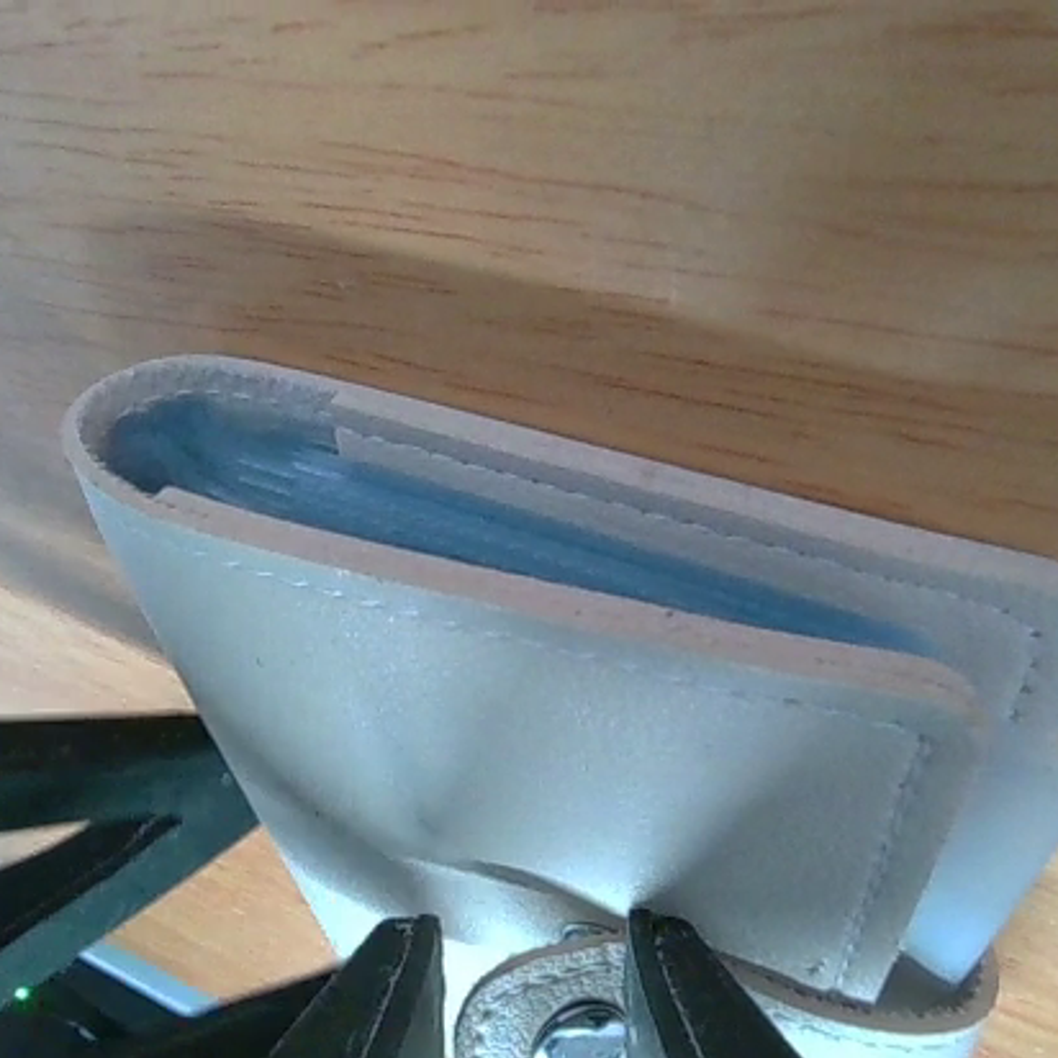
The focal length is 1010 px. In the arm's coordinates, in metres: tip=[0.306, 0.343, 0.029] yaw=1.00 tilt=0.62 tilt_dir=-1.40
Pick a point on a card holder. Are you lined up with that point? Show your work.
Card holder: pixel (527, 686)
Spot straight below the gripper: (535, 966)
Error right in the picture ≈ -0.004 m
Error up in the picture ≈ 0.034 m
Picture right, in the arm's axes = (cos(yaw), sin(yaw)) = (cos(1.00), sin(1.00)) = (0.540, 0.841)
Picture up, in the arm's axes = (-sin(yaw), cos(yaw)) = (-0.841, 0.540)
Move = error right × picture right + error up × picture up = -0.004 × (0.540, 0.841) + 0.034 × (-0.841, 0.540) = (-0.031, 0.015) m
Target = tip + move = (0.306, 0.343) + (-0.031, 0.015) = (0.275, 0.358) m
Length of the move = √((-0.031)² + 0.015²) = 0.034 m
Lined up (within 0.02 m)? 0.034 ≥ 0.02, so no
